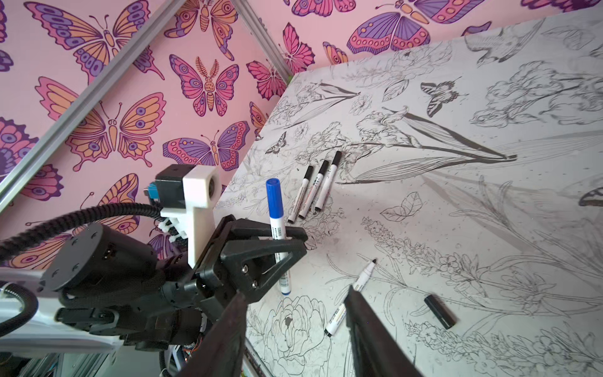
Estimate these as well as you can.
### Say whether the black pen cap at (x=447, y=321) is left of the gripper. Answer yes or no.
no

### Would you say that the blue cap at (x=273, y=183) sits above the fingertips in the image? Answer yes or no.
yes

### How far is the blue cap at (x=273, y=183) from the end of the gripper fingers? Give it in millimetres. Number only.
107

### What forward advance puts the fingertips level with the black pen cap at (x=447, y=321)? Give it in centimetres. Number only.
9.0

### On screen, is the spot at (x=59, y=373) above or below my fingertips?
below

